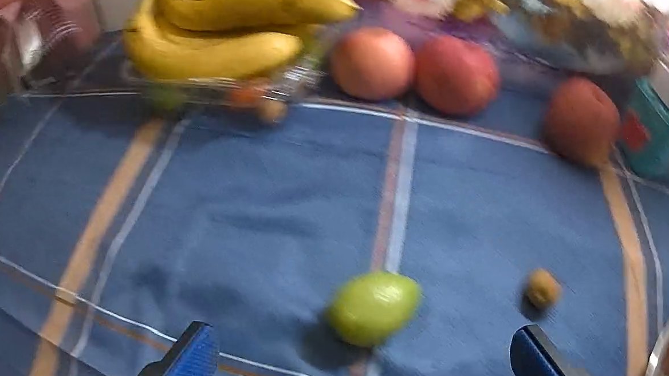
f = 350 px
How far should the jaws open to grab the green fruit at (373,305), in inches?
1.9

